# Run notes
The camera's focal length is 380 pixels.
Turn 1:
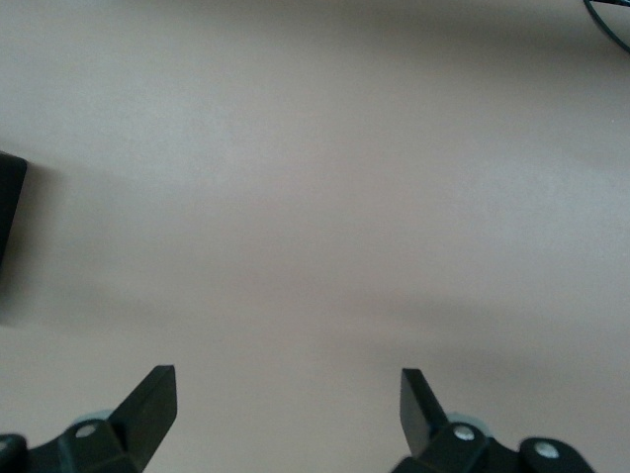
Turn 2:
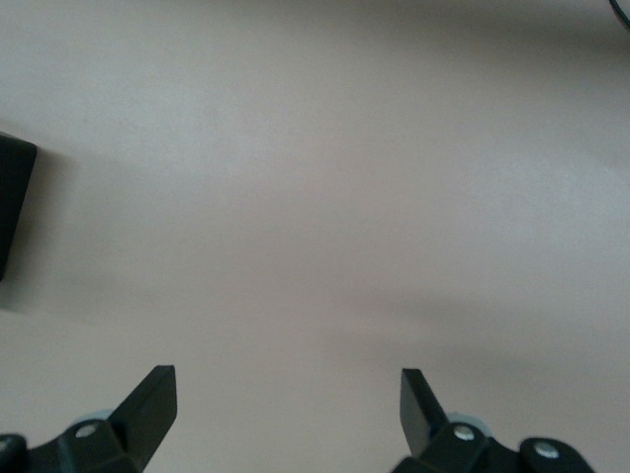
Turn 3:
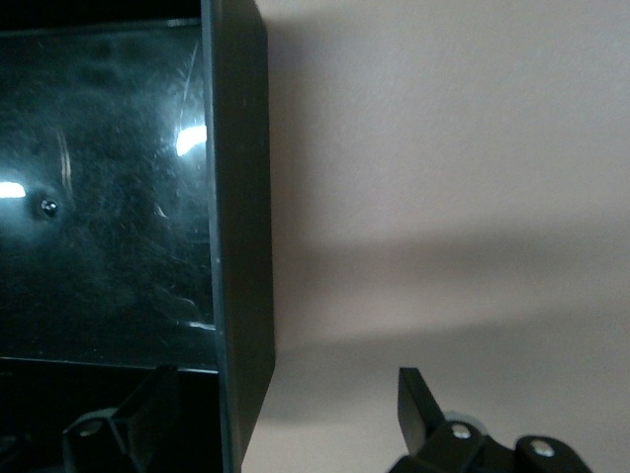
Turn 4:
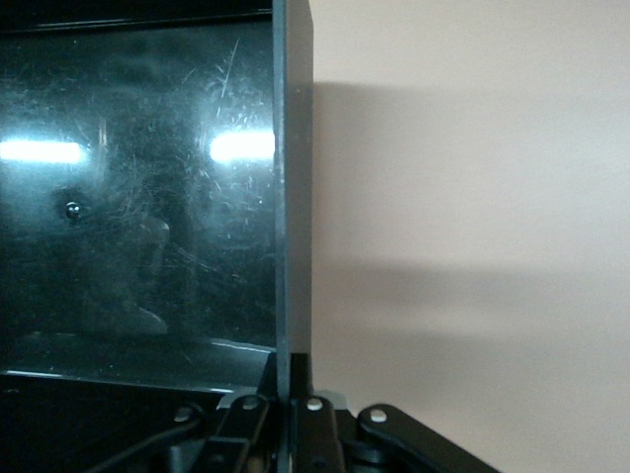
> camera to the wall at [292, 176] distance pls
about 0.132 m
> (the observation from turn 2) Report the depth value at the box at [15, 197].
about 0.534 m
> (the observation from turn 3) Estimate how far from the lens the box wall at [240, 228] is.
about 0.156 m
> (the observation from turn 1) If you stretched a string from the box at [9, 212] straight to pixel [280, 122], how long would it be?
about 0.408 m
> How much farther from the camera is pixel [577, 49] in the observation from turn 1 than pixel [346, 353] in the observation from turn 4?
0.224 m
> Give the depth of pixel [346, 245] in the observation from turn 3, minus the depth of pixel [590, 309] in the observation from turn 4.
-0.072 m
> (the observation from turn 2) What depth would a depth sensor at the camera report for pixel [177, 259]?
about 0.559 m
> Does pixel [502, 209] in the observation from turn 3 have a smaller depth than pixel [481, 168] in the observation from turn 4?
yep
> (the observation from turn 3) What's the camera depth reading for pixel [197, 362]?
about 0.244 m
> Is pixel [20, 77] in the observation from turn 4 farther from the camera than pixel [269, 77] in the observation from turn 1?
nope
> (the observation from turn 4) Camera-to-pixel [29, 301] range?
about 0.236 m
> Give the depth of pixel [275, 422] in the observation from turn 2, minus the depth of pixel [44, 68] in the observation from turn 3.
0.343 m
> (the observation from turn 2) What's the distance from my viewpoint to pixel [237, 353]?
about 0.567 m
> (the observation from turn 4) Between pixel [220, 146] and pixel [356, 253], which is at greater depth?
pixel [356, 253]
